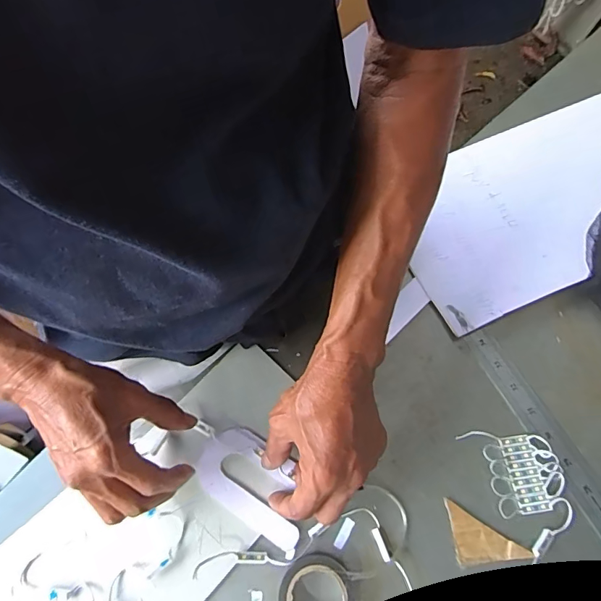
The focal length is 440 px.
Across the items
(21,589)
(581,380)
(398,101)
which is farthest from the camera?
(581,380)

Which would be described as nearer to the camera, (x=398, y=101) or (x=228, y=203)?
(x=228, y=203)

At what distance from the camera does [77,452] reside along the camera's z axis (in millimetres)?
301

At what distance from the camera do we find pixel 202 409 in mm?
419

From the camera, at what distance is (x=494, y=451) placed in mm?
391

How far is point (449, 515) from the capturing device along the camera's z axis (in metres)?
0.378

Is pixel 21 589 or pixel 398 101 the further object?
pixel 21 589

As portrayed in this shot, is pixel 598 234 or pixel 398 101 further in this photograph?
pixel 598 234

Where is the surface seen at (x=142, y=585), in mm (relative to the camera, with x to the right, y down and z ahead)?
(-132, 237, 365)

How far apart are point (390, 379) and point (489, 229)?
0.675ft

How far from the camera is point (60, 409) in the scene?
306 millimetres

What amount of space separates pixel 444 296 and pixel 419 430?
0.453 feet

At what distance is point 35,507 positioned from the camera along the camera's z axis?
106.6 centimetres

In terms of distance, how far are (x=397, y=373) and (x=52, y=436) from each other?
301 millimetres

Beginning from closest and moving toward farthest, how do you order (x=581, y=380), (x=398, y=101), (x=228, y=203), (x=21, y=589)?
(x=228, y=203) → (x=398, y=101) → (x=21, y=589) → (x=581, y=380)

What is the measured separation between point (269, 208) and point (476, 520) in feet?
1.041

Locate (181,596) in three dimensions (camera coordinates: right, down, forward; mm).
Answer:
(-98, 244, 361)

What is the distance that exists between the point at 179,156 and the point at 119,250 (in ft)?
0.216

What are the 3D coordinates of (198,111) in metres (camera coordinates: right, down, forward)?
(-0.051, -0.093, 0.217)

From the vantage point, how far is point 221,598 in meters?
0.363

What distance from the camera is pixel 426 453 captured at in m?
0.398

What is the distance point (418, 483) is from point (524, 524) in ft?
0.301
